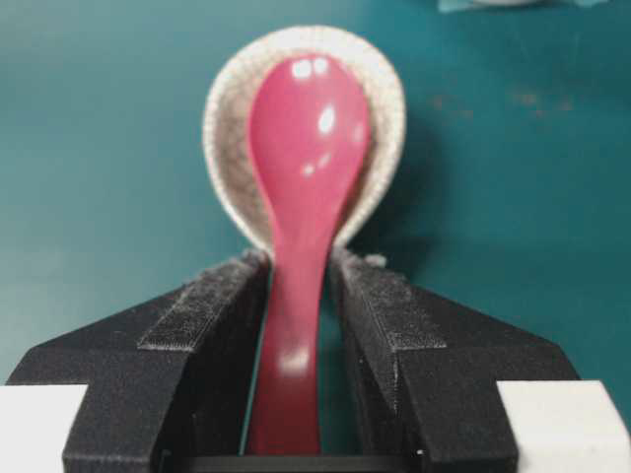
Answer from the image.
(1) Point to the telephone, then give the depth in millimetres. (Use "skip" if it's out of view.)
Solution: skip
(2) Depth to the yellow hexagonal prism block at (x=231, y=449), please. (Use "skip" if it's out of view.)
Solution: skip
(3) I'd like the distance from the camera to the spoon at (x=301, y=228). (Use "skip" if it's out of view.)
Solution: 186 millimeters
